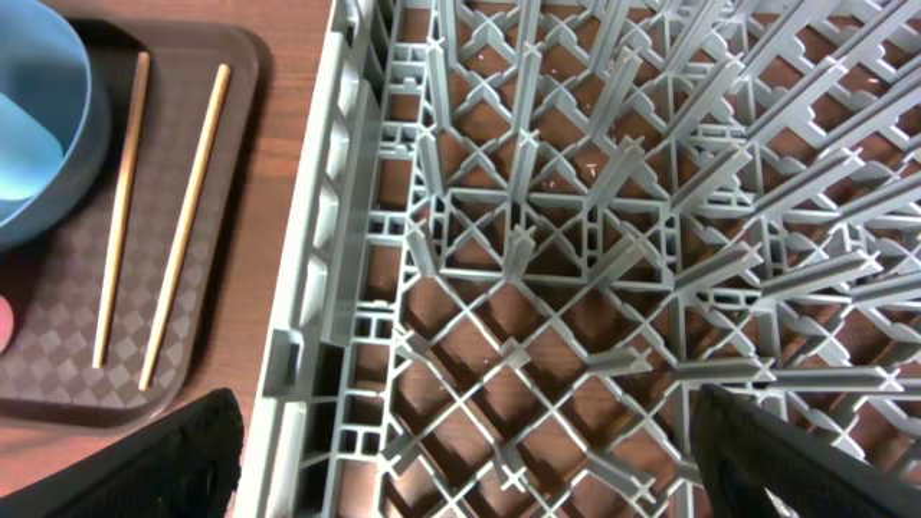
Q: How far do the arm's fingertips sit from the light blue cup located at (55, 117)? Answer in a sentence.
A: The straight-line distance between the gripper tips and the light blue cup located at (55, 117) is 16.7 in.
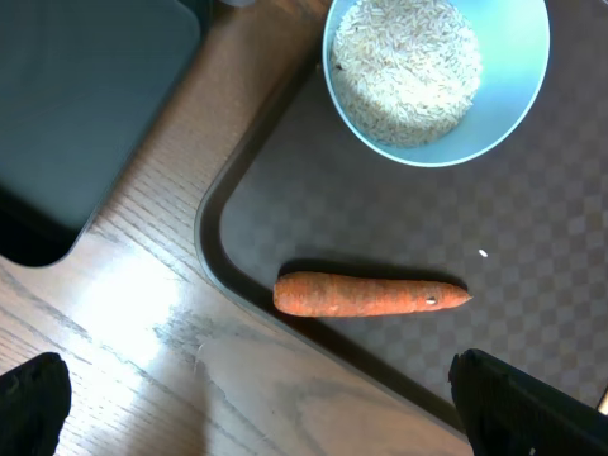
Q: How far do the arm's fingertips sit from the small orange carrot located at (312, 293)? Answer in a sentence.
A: The straight-line distance between the gripper tips and the small orange carrot located at (312, 293) is 6.3 in.
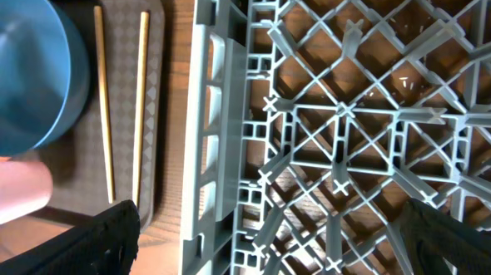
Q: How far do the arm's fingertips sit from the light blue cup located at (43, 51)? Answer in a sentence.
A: The straight-line distance between the gripper tips and the light blue cup located at (43, 51) is 16.1 in.
